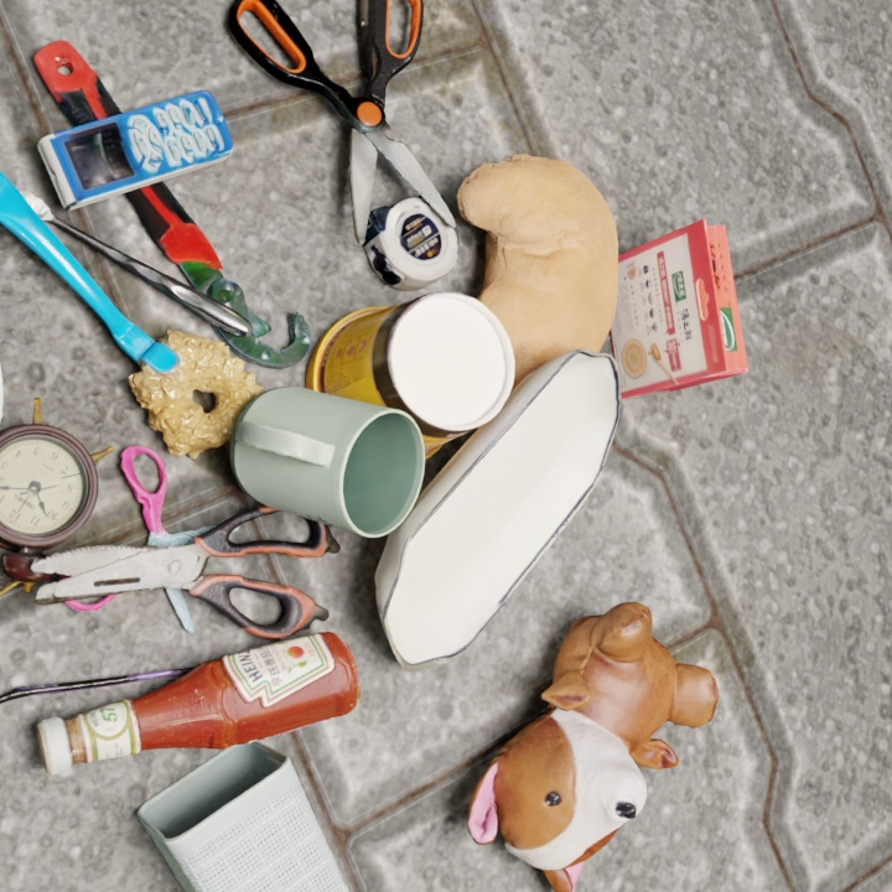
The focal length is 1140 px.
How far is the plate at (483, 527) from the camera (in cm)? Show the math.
Opposite edges: (610, 360), (388, 643)
Actual size parallel to the image plane: about 25.4 cm
Apparent size = sqrt((610 - 388)^2 + (643 - 360)^2) = 360 px
Depth = focal length * actual size / apparent size = 1140 * 25.4 / 360 = 80.4 cm
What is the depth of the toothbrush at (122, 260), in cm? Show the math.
Opposite edges: (28, 204), (252, 333)
Actual size parallel to the image plane: about 17.4 cm
Apparent size = sqrt((252 - 28)^2 + (333 - 204)^2) = 258 px
Depth = focal length * actual size / apparent size = 1140 * 17.4 / 258 = 76.9 cm
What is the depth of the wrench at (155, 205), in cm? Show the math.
Opposite edges: (33, 53), (296, 364)
Actual size parallel to the image plane: about 28.0 cm
Apparent size = sqrt((296 - 33)^2 + (364 - 53)^2) = 407 px
Depth = focal length * actual size / apparent size = 1140 * 28.0 / 407 = 78.4 cm
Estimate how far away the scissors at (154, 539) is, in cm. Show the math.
Opposite edges: (131, 445), (98, 609)
Actual size parallel to the image plane: about 11.1 cm
Apparent size = sqrt((131 - 98)^2 + (609 - 445)^2) = 167 px
Depth = focal length * actual size / apparent size = 1140 * 11.1 / 167 = 75.8 cm
